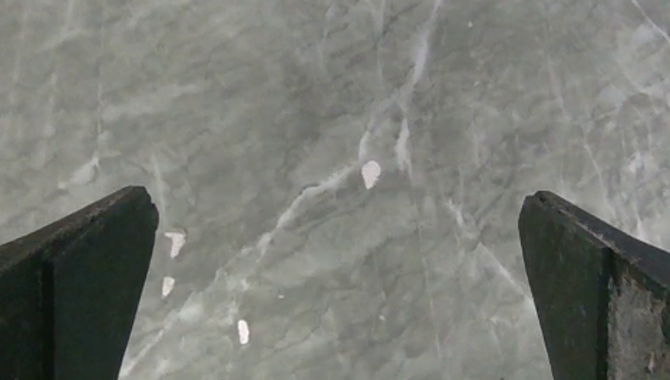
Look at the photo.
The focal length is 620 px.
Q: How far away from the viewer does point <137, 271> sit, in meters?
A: Looks like 0.144m.
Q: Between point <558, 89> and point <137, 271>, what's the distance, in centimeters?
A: 19.3cm
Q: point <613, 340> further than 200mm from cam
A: No.
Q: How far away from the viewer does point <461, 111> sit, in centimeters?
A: About 25.5cm from the camera.
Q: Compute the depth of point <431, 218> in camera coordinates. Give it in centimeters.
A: About 24.3cm from the camera.
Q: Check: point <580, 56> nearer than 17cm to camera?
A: No.
